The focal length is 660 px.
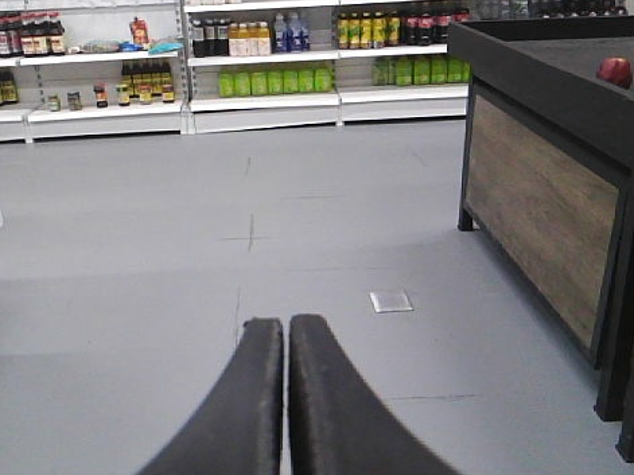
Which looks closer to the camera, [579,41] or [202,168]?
[579,41]

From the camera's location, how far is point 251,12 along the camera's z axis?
4.00 m

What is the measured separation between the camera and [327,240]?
8.175ft

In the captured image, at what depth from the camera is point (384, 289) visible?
7.029 ft

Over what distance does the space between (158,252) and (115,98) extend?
201.1 cm

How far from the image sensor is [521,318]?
197.5cm

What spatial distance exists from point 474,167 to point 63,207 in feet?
5.72

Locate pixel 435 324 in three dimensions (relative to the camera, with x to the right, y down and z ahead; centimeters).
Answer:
(33.5, 24.8, 194.7)

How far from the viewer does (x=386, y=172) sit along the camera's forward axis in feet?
10.45

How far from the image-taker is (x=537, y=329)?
192.1cm

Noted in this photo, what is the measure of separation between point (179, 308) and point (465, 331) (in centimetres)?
84.8

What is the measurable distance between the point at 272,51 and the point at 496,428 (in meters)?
2.91

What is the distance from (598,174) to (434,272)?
844mm

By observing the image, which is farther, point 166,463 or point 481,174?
point 481,174

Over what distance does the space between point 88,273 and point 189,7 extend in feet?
6.66

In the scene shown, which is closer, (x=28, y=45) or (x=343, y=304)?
(x=343, y=304)

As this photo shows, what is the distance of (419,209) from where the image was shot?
2755 millimetres

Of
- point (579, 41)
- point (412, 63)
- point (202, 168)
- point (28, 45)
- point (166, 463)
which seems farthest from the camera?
point (412, 63)

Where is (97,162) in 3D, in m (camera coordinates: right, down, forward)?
(-1.169, -0.401, 3.481)

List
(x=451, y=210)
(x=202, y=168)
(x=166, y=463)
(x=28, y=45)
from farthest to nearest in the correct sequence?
(x=28, y=45)
(x=202, y=168)
(x=451, y=210)
(x=166, y=463)

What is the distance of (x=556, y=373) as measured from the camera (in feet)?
5.68

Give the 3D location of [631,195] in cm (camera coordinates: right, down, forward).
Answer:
(60.2, -8.2, 132.5)

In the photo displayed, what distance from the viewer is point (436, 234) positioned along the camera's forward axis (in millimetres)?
2516
